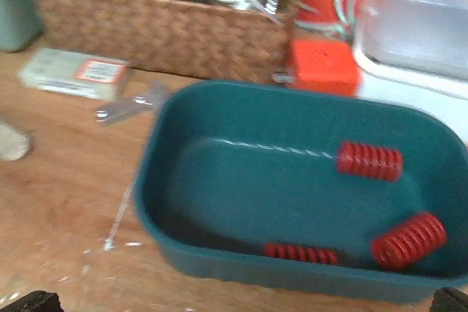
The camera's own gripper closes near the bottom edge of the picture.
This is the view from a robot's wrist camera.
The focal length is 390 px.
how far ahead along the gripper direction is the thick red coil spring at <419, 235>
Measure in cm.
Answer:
17.2
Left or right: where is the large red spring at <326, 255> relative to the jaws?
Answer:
right
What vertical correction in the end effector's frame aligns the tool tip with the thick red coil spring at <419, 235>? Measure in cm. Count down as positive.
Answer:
10.0
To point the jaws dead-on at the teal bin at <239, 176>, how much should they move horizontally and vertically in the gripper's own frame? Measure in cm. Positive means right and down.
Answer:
-0.7, 8.5
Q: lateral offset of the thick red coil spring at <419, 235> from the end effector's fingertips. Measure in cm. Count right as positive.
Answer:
13.0
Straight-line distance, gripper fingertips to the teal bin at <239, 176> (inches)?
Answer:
9.9
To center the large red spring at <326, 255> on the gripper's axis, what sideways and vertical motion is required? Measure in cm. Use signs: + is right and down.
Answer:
5.7, 10.5
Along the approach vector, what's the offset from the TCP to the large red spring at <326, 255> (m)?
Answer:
0.152
